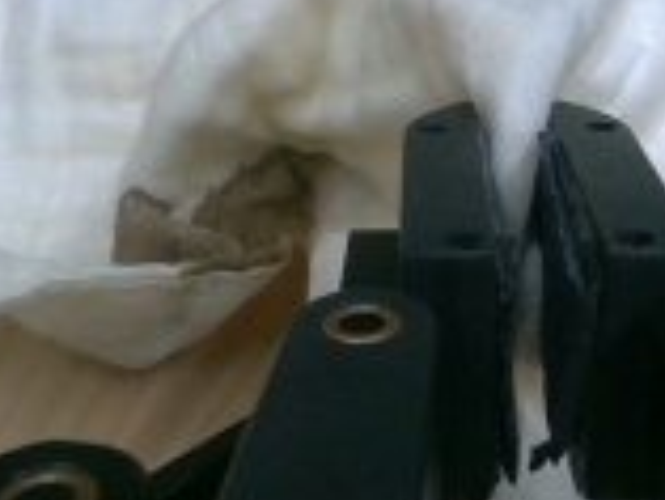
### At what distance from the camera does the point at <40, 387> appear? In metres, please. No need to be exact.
0.15

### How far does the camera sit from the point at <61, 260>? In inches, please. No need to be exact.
5

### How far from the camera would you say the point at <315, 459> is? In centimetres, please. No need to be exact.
6

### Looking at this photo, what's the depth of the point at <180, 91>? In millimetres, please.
120

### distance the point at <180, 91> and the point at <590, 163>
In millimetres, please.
55

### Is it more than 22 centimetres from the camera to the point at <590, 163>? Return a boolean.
False

